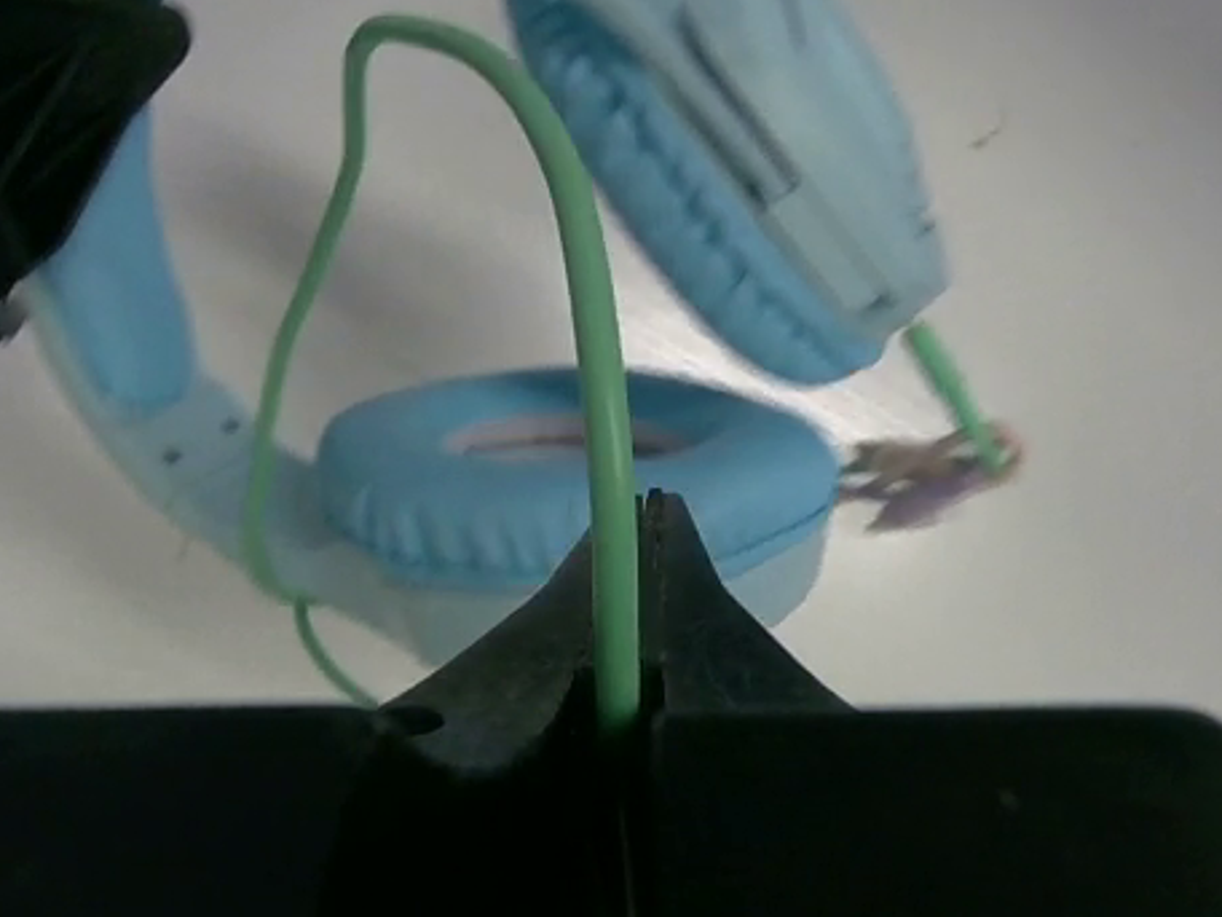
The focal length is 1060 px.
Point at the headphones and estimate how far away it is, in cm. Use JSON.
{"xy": [722, 100], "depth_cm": 18.9}
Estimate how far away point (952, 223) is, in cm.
48.8
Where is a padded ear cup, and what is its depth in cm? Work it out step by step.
Location: (663, 183)
Edges: (625, 221), (707, 151)
Size in the image = sqrt((707 - 625)**2 + (221 - 151)**2) = 108 px
Real size ~ 2.1 cm
Distance = focal length * real size / size in the image = 1060 * 2.1 / 108 = 20.6 cm
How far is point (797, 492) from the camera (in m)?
0.23
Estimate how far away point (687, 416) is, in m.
0.25
